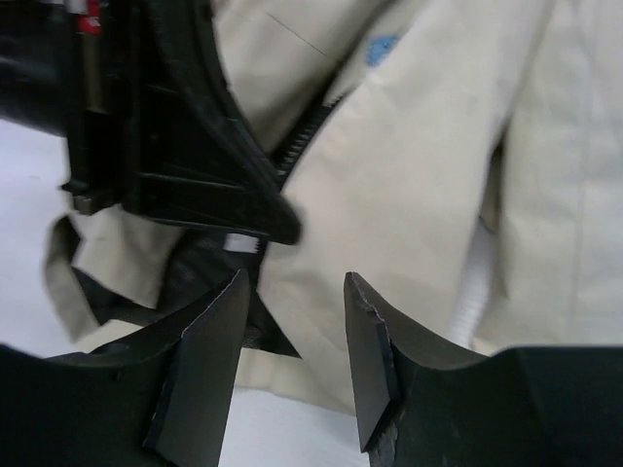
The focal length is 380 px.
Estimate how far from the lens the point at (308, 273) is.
19.5 cm
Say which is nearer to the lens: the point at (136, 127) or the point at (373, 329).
the point at (373, 329)
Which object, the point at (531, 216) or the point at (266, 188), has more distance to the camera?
the point at (531, 216)
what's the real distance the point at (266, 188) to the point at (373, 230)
5.7 cm
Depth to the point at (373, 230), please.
18.9 cm
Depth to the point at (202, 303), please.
10.8 cm
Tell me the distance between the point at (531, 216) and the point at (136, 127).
21.0 cm
